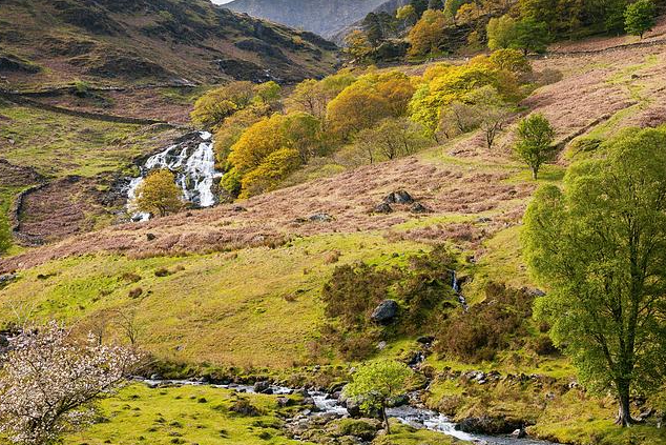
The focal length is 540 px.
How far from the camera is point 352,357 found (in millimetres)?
46421

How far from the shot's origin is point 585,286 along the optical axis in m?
30.8

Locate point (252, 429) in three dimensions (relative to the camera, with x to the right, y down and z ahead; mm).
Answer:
(-5162, 13331, 34048)

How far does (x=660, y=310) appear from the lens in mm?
30401

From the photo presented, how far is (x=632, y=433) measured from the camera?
28.8m

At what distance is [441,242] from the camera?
2392 inches

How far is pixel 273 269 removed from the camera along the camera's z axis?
62589mm

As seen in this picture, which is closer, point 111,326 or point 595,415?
point 595,415

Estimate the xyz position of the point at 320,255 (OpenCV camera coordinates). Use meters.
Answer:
(-1.41, 3.91, 62.97)

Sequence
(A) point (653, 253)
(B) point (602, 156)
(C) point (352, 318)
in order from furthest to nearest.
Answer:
(C) point (352, 318), (B) point (602, 156), (A) point (653, 253)

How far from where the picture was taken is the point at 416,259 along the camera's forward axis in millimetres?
56002

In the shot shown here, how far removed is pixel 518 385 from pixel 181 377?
96.4 feet

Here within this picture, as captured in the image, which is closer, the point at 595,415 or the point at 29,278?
the point at 595,415

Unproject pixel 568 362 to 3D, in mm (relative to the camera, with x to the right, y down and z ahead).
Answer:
(16874, 10039, 37872)

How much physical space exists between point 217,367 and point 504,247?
31.3 metres

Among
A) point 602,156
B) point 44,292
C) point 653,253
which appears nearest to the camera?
point 653,253

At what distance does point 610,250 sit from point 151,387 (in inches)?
1447

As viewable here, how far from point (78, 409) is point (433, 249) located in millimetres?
40163

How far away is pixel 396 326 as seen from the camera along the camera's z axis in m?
49.2

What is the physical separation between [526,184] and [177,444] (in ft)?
209

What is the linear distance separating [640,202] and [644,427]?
1252 cm

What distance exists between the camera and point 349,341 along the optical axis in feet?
158
